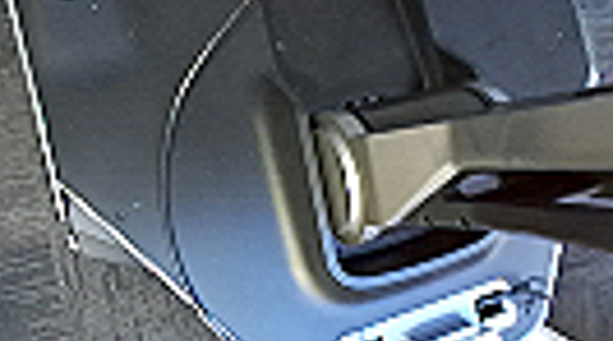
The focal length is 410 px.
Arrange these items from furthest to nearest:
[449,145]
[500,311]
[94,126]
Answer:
[500,311] > [94,126] > [449,145]

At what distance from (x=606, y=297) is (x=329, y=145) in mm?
990

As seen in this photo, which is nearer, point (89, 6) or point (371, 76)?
point (89, 6)

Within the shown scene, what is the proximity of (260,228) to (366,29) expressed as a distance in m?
0.27

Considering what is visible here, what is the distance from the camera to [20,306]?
579 mm

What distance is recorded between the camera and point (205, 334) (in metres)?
0.69

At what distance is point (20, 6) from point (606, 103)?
42.8cm

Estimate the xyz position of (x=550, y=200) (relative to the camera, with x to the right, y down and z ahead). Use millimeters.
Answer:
(137, 17, 243)

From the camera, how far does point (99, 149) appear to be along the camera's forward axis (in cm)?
36.1

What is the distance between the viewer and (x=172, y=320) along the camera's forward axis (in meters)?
0.67

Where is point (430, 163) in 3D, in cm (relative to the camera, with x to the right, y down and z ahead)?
(8.2, -0.4, 28.4)

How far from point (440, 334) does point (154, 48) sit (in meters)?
0.42

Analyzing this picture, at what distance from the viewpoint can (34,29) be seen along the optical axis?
354 millimetres

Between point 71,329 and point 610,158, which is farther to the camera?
point 71,329

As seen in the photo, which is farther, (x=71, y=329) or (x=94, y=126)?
(x=71, y=329)

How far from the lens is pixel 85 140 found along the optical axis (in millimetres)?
358

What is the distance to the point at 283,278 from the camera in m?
0.40

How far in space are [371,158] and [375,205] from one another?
0.04 meters

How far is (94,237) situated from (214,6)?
255 millimetres

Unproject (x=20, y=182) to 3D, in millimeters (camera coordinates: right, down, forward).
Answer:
(-429, 16, 585)

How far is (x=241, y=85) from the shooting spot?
41.2 cm

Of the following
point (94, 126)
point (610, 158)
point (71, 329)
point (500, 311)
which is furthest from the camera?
point (71, 329)

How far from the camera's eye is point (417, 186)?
11.68 inches
